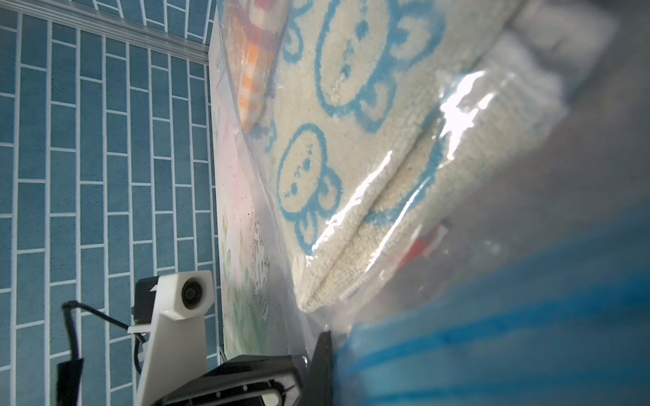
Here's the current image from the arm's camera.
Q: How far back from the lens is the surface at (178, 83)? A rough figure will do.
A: 59 centimetres
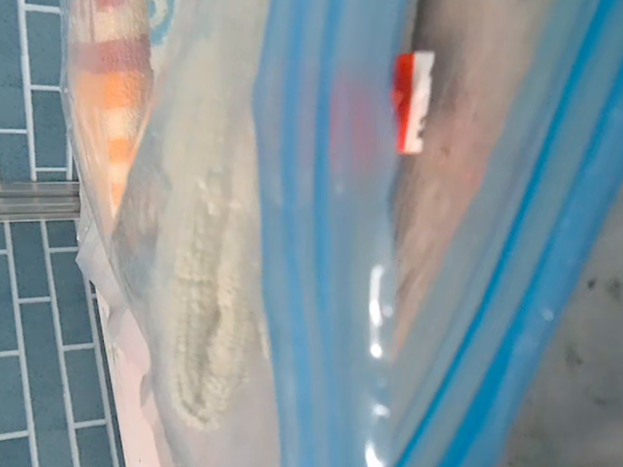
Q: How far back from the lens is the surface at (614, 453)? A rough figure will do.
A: 8 centimetres
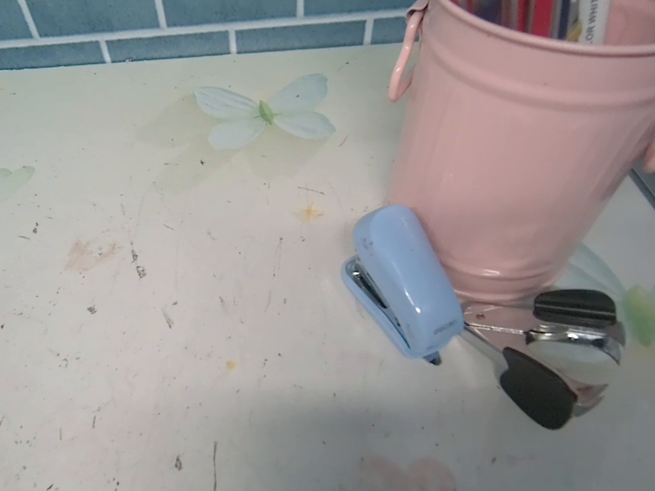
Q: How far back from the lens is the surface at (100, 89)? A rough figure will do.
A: 35 centimetres
